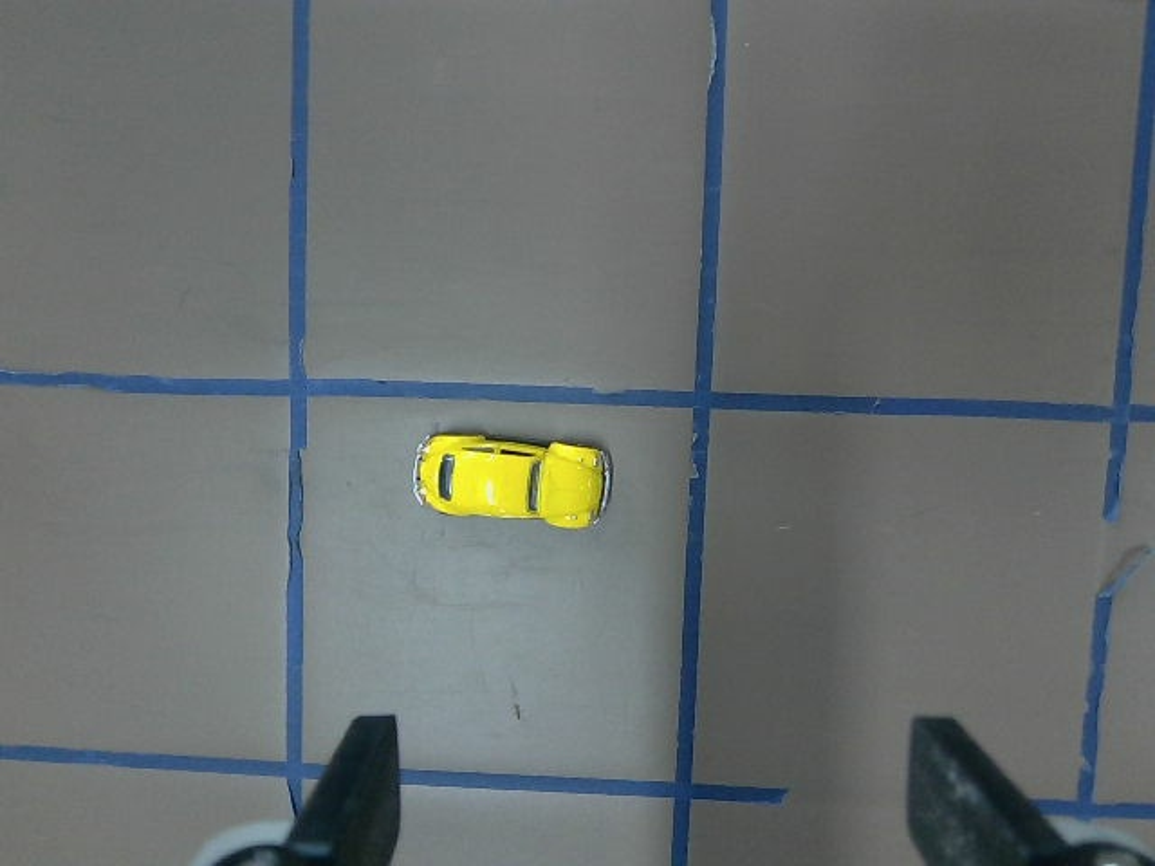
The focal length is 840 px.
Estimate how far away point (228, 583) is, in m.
0.513
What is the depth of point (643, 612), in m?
0.504
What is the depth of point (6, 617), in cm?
51.9
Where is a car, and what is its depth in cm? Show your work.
Position in the image: (517, 482)
Opposite edges: (414, 470), (608, 490)
Size in pixels = sqrt((608 - 414)**2 + (490 - 470)**2) = 195 px
Actual size ~ 11.2 cm
Distance from the camera = focal length * actual size / size in pixels = 840 * 11.2 / 195 = 48.2 cm
